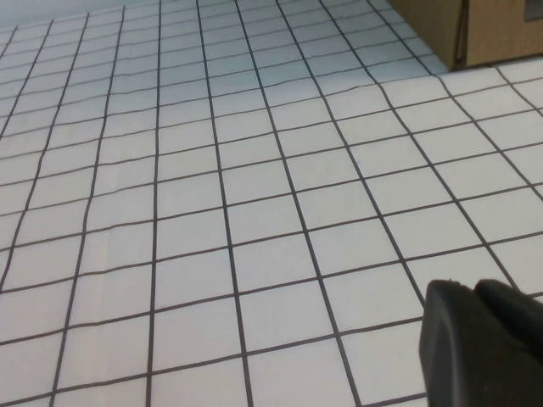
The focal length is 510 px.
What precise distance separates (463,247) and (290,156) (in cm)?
14.4

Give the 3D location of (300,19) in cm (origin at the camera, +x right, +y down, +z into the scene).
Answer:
(3.0, -21.0, 57.4)

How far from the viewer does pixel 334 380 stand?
0.243 meters

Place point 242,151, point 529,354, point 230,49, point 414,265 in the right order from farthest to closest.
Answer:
point 230,49, point 242,151, point 414,265, point 529,354

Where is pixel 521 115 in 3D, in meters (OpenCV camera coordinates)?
(0.178, -0.067, 0.375)

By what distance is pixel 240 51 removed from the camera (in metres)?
0.535

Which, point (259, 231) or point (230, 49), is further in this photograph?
point (230, 49)

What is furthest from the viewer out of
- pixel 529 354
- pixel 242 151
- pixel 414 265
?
pixel 242 151

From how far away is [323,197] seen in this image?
342mm

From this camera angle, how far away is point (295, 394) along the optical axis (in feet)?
0.789

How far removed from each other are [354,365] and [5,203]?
29.3cm

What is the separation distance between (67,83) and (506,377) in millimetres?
547

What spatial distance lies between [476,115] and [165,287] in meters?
0.255

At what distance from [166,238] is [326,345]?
0.434 ft

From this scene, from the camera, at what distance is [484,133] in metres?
0.367

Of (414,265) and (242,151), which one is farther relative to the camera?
(242,151)

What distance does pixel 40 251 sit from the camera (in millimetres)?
345

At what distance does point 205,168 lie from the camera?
38.7cm

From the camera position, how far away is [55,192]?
0.394m

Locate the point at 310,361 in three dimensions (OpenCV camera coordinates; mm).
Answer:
(18, 75, 252)

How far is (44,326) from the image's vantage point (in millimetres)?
295

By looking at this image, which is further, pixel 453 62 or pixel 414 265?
pixel 453 62

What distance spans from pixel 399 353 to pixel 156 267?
0.152 meters
